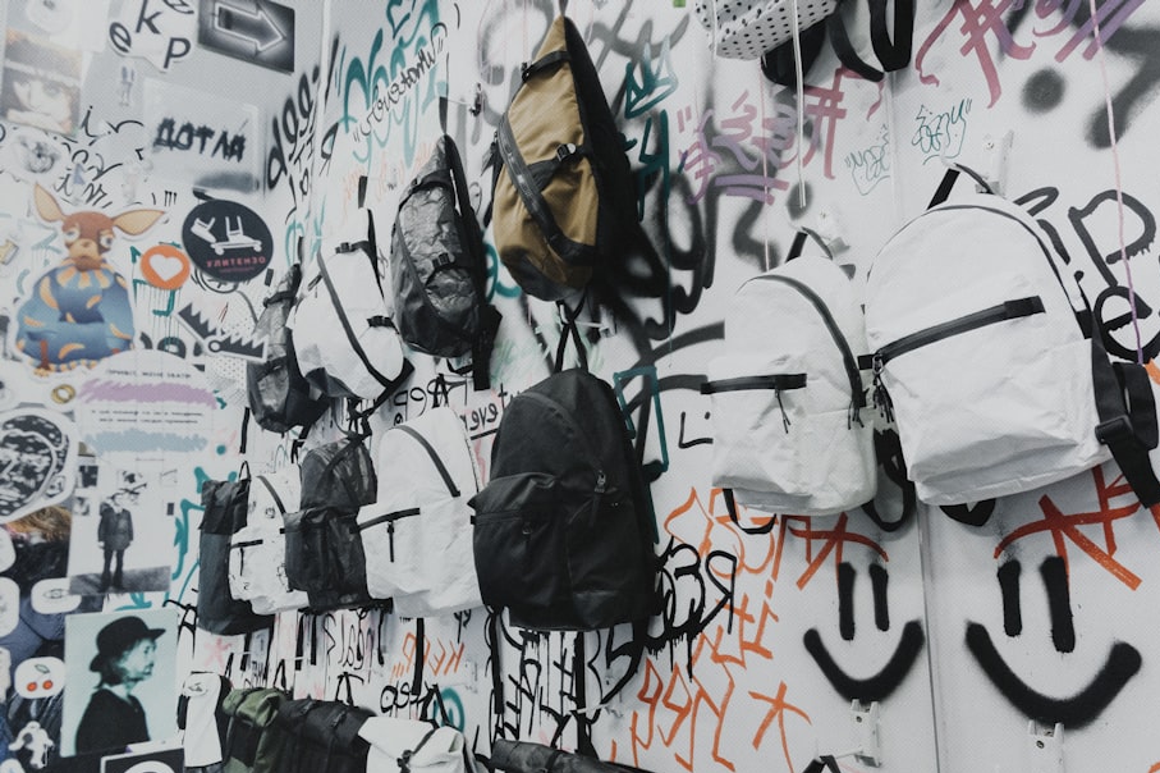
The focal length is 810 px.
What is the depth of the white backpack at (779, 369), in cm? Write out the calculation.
Endpoints: (791, 258), (815, 517)
Real span ≈ 34.9 cm
Span in pixels = √((815 − 791)² + (517 − 258)²) = 260 px
Distance from the camera = focal length × real span ÷ span in pixels = 810 × 34.9 ÷ 260 = 108.7 cm
